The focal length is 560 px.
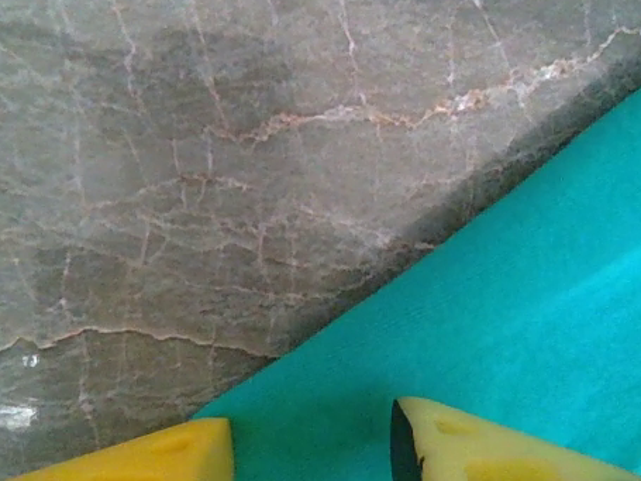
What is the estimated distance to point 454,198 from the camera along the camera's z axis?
0.096m

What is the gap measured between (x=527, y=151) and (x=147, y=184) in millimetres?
64

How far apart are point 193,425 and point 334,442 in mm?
27

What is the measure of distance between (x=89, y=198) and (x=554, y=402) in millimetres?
90

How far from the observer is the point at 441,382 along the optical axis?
9.9 cm

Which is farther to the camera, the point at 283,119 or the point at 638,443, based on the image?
the point at 638,443

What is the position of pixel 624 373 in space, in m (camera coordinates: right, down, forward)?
(0.058, 0.025, 0.107)

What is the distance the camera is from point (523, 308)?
0.323 feet

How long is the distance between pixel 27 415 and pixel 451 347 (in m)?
0.072

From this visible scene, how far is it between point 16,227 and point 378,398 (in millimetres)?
65

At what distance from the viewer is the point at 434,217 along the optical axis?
96mm

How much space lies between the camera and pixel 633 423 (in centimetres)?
11.1

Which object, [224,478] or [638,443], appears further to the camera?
[638,443]

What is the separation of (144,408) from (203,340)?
0.050 feet

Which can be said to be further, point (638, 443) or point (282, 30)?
point (638, 443)

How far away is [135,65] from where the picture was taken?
0.080 m

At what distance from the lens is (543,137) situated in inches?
3.79

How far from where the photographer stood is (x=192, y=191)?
86mm

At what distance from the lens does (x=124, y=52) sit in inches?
3.13

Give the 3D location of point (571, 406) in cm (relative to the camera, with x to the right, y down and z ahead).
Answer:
(4.7, 3.1, 10.6)

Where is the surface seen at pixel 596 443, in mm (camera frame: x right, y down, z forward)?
(54, 39, 110)
